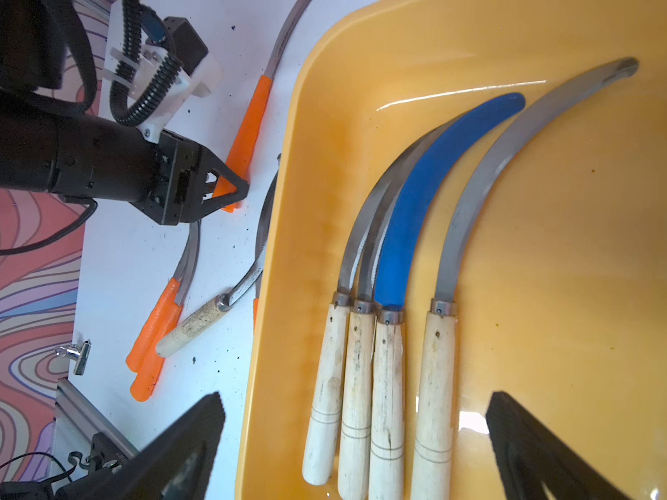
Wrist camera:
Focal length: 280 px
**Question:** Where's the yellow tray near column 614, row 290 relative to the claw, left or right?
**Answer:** right

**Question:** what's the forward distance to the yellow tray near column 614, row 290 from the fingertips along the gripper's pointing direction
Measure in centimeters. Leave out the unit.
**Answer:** 6.9

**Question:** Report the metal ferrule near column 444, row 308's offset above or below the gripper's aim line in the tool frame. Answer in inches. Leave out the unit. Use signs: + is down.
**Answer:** +1.0

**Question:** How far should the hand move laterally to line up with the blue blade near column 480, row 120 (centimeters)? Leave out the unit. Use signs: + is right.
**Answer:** +8.2

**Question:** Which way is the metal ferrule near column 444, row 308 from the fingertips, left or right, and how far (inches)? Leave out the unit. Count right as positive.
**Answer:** +2.2

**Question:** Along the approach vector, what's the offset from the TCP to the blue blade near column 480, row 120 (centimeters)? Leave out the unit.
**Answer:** 14.7

